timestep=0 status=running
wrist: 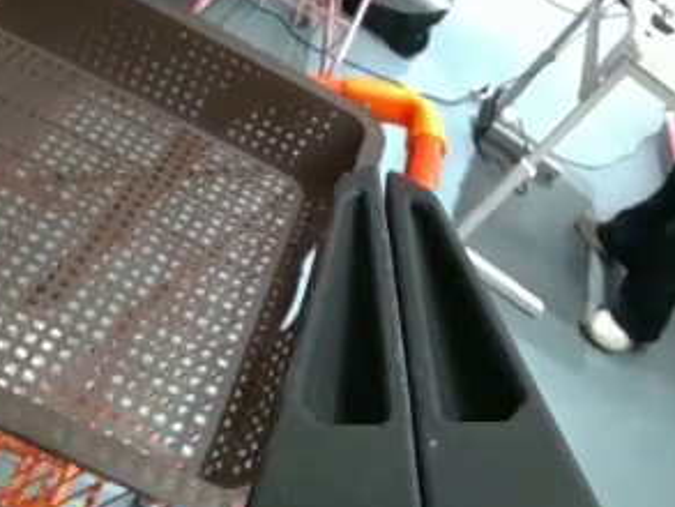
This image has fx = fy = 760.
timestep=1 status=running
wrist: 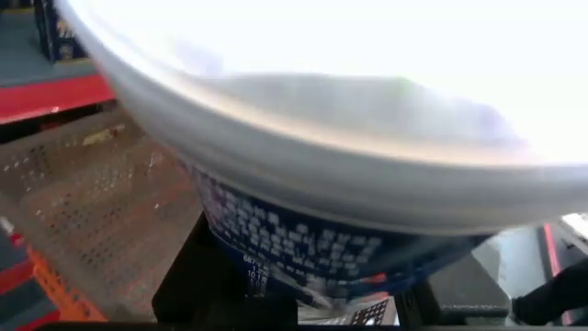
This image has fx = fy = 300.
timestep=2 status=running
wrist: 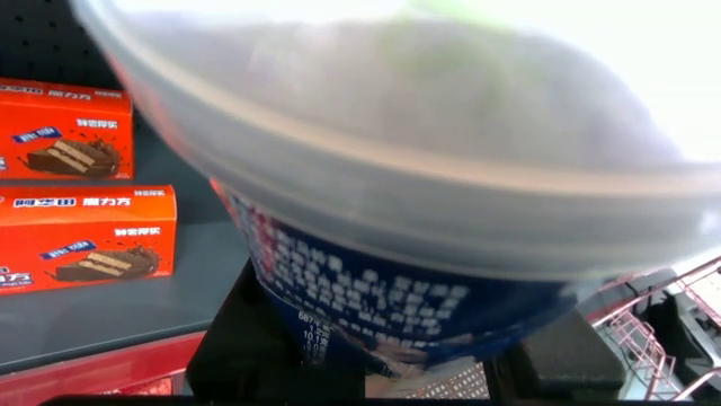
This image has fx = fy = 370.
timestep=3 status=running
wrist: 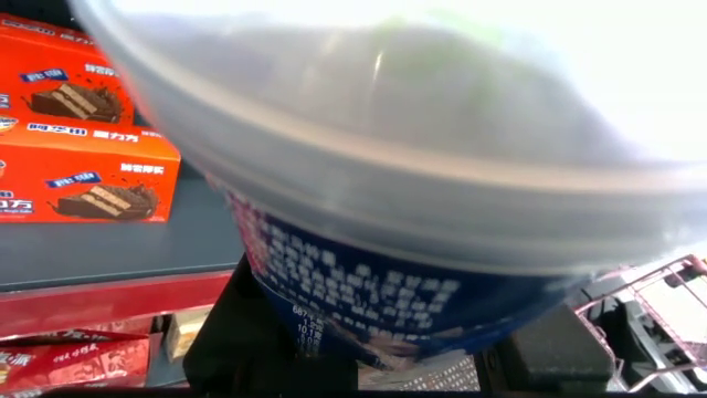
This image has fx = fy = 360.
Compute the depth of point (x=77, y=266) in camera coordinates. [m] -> 0.32m
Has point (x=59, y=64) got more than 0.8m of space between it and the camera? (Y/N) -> N
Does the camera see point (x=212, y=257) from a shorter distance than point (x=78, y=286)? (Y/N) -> N
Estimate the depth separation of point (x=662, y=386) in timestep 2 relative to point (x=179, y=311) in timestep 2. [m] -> 1.27m
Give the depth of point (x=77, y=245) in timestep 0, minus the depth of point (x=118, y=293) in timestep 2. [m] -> 0.13m
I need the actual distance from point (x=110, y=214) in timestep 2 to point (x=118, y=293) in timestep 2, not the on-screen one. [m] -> 0.10m
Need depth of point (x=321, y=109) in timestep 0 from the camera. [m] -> 0.58m
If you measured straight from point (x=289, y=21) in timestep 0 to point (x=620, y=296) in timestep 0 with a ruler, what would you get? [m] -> 1.15m
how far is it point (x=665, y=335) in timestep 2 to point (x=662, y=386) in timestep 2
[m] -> 0.30m
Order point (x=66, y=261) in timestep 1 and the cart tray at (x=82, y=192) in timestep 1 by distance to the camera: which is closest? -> point (x=66, y=261) in timestep 1
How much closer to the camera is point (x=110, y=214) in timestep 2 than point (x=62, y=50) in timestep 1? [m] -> 0.13m
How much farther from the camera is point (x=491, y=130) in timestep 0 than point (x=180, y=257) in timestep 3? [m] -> 1.87m
